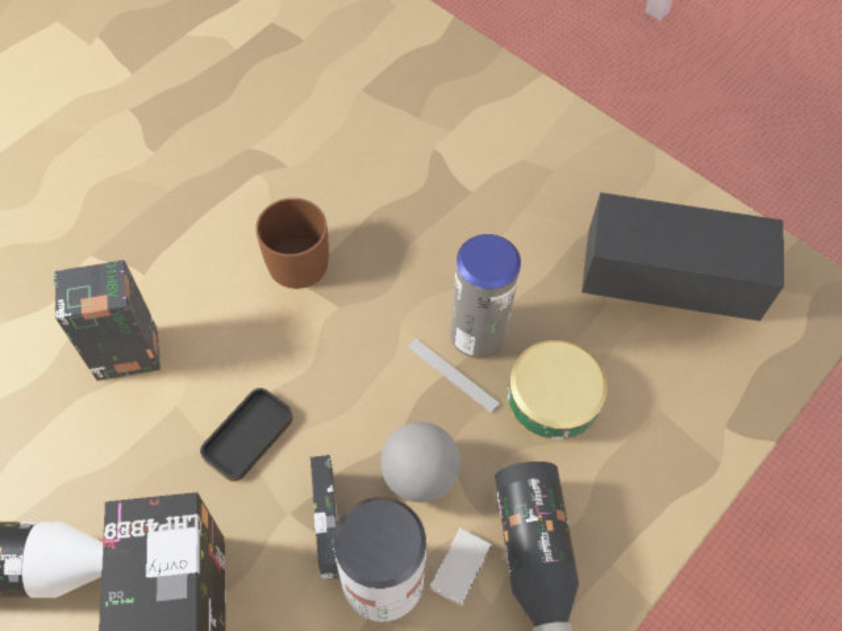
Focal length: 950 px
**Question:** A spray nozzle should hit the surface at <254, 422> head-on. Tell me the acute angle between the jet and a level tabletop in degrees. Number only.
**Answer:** 90

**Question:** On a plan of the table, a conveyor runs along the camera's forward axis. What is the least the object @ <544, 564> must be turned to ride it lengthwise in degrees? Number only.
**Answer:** 8

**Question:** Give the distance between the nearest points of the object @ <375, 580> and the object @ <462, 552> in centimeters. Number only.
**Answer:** 0.5

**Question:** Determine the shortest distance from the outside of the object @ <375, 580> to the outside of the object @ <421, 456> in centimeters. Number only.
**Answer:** 3.0

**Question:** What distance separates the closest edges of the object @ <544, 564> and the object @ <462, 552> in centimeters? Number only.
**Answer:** 1.3

